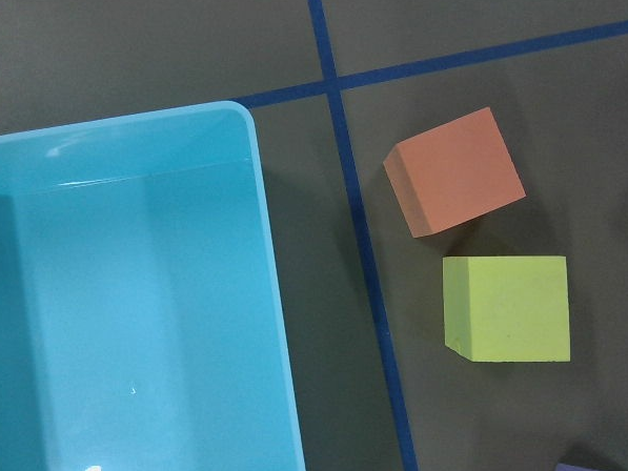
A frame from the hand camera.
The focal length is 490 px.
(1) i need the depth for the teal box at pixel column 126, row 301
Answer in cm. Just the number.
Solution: 35.2
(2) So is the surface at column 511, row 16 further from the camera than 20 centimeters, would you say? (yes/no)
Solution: yes
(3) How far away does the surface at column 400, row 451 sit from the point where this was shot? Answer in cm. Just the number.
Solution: 35.4
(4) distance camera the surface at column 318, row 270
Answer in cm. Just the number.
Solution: 35.7
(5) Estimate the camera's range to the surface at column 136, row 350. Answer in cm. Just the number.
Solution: 35.1
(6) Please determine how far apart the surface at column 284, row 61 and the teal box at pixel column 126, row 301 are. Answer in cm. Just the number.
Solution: 21.1
